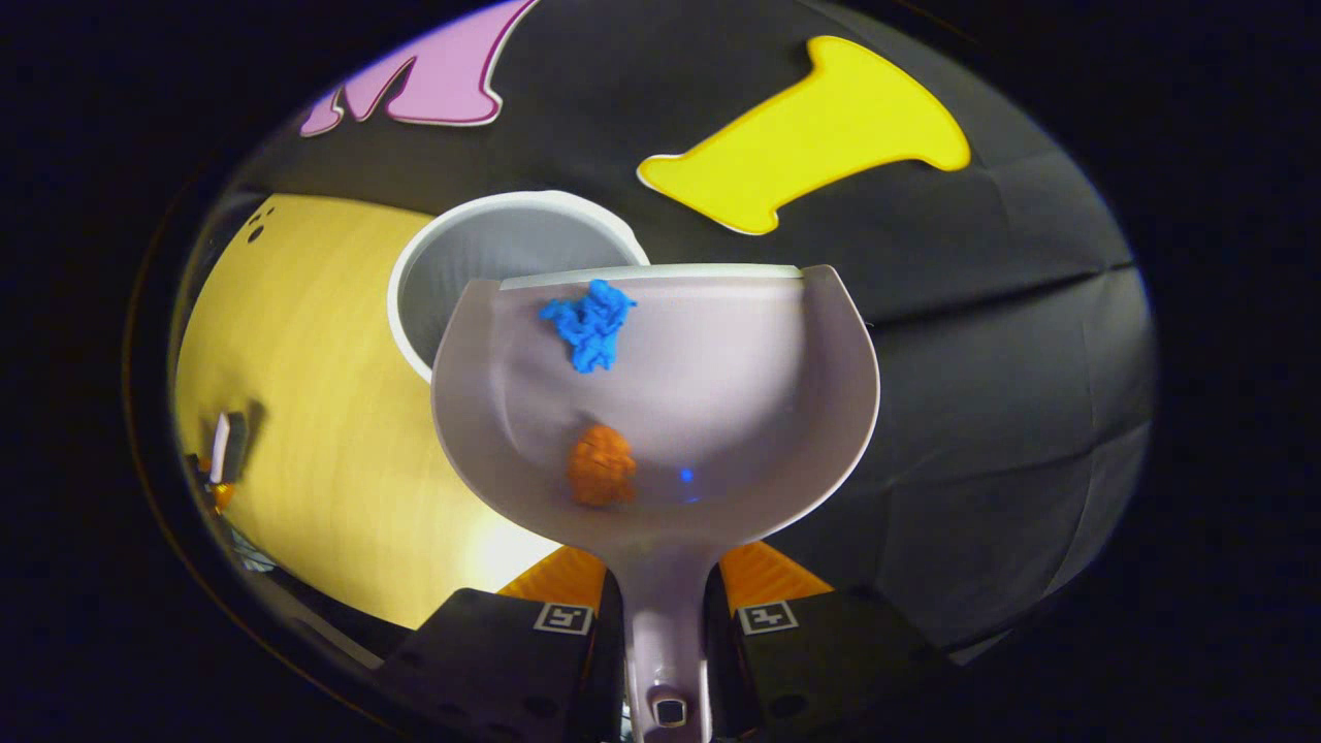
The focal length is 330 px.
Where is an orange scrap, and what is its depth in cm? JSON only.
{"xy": [602, 465], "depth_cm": 15.0}
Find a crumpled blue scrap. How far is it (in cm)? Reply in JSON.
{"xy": [589, 322], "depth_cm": 16.3}
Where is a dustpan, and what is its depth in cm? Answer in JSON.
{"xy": [661, 413], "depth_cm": 16.3}
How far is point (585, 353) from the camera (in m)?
0.163
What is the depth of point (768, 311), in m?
0.169
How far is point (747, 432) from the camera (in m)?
0.161
